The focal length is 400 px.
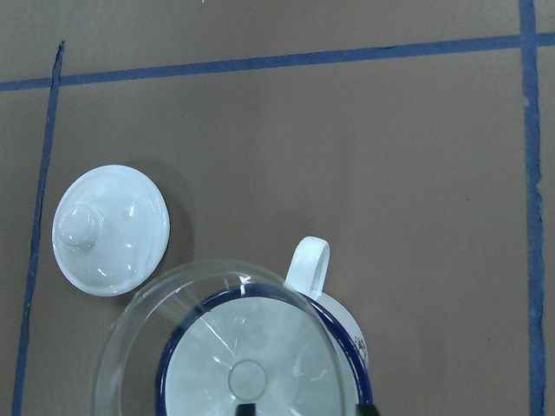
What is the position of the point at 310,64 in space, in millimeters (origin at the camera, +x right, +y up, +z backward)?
(26, 114, -316)

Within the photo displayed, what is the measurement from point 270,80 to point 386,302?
0.629ft

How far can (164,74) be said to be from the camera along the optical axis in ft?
1.152

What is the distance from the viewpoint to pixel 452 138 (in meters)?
0.281

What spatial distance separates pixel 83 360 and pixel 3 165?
7.99 inches

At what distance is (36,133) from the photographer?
38.1cm

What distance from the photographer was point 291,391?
18.0 cm

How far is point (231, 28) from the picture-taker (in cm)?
33.9

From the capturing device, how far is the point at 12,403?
34.9cm

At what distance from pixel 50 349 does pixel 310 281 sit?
0.261 metres

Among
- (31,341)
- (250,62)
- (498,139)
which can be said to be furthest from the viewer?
(31,341)

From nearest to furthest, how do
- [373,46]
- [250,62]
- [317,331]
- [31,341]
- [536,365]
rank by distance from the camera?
[317,331] < [536,365] < [373,46] < [250,62] < [31,341]

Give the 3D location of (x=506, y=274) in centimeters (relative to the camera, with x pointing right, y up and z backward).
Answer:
(14.9, -4.2, -26.2)

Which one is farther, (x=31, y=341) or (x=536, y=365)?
(x=31, y=341)

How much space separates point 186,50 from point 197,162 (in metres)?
0.101

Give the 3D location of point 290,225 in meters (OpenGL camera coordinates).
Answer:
(0.010, -0.012, -0.304)

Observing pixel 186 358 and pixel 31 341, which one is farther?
pixel 31 341

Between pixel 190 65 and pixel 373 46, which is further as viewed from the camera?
pixel 190 65

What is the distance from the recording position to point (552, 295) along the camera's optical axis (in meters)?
0.253

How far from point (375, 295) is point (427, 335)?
42 millimetres

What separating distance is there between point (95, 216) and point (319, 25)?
0.229 metres

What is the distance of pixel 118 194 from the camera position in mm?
326

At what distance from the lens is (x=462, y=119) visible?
0.921ft
